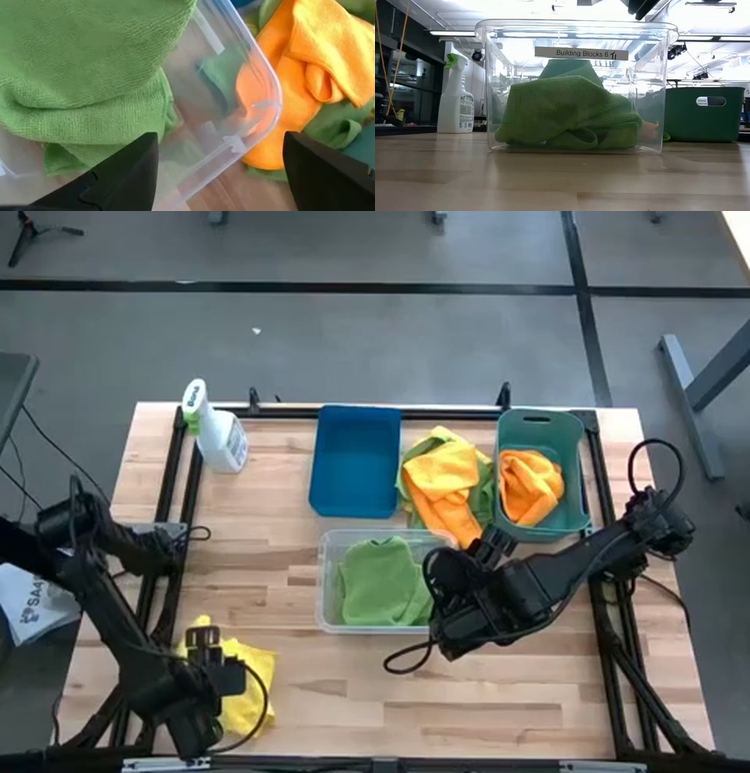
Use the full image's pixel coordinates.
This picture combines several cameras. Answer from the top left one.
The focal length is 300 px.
<question>From what the wrist cam shows, up or down to be dead-on the green towel at pixel column 74, row 38?</question>
<answer>up</answer>
<question>If the end effector travels 20 cm straight along where it's pointed, does it stop short of the green towel at pixel column 74, row 38? (yes/no)</question>
<answer>no</answer>
<question>Do I correct left or right to get aligned with the green towel at pixel column 74, row 38?</question>
<answer>left</answer>
